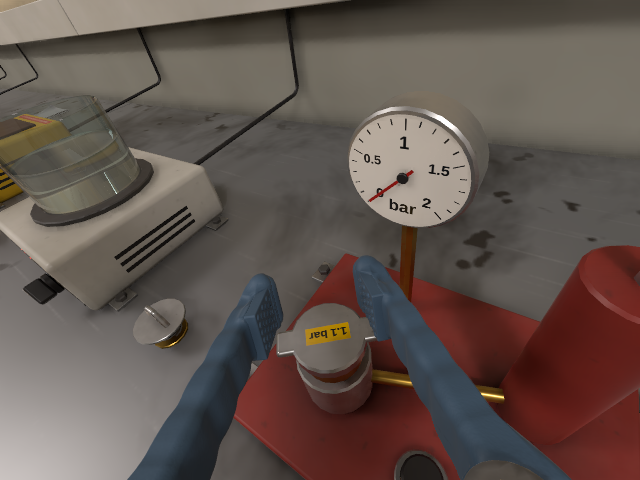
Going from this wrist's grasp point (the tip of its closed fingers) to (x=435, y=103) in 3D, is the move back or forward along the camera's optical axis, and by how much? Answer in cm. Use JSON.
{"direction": "back", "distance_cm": 2.3}

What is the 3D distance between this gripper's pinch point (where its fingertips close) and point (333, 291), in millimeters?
144

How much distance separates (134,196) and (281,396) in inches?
12.48

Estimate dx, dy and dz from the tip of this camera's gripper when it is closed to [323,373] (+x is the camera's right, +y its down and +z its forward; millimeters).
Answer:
(4, 52, 9)

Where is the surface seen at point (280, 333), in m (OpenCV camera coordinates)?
(-0.027, 0.065, 0.207)

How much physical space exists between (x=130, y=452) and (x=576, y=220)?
0.52m

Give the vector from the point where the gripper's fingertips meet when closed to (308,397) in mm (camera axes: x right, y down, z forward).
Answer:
(-8, 98, 68)

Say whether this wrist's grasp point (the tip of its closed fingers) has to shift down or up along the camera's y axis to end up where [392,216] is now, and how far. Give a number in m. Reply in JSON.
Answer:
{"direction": "up", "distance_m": 0.046}

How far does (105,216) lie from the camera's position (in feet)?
1.20

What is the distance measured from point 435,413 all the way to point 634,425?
21.8 cm

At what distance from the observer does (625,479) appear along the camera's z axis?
0.590 ft

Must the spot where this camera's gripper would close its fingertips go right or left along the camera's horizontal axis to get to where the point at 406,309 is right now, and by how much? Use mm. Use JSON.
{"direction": "right", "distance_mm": 37}

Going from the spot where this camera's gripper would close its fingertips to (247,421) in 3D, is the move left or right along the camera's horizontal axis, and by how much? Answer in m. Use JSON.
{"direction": "left", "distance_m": 0.056}

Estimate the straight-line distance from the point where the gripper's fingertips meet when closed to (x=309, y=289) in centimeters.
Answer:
17.0

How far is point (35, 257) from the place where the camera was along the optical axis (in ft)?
1.08

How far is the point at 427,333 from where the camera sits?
0.11 metres

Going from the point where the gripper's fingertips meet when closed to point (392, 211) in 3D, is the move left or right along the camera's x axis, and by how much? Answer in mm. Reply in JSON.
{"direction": "right", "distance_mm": 50}

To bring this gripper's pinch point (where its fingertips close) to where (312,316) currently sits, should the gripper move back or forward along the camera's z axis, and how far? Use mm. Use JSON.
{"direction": "forward", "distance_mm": 38}

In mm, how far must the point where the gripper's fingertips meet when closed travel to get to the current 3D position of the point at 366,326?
51

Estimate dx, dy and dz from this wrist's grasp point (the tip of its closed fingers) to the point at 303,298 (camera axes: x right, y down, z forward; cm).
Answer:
(-1.7, 3.6, 15.9)
